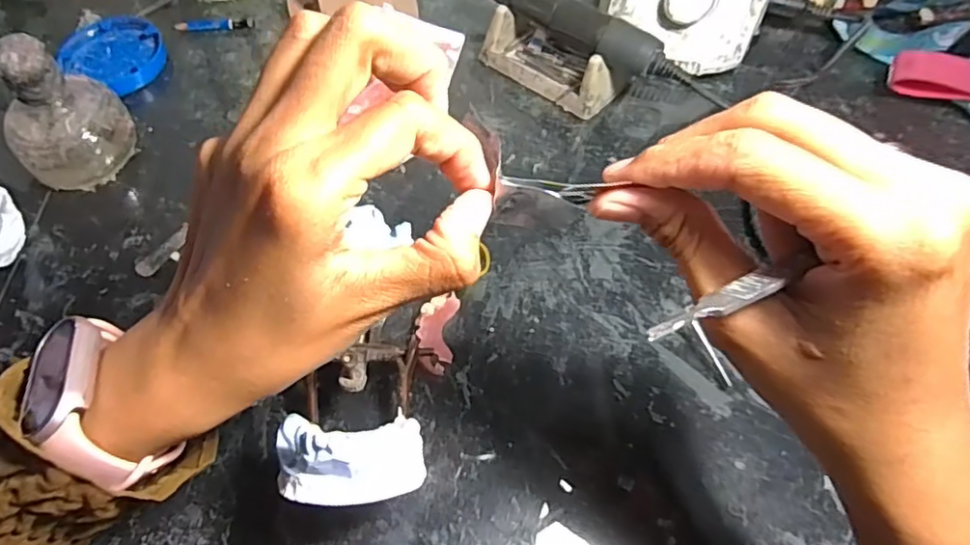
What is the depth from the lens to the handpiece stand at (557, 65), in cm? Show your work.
Edges: (487, 27), (614, 100)
Actual span parallel to the image plane ≈ 10.5 cm
Span in pixels = sqrt((614 - 487)^2 + (100 - 27)^2) = 146 px
Focal length ≈ 610 px
Distance = focal length * actual span / span in pixels = 610 * 10.5 / 146 = 43.9 cm
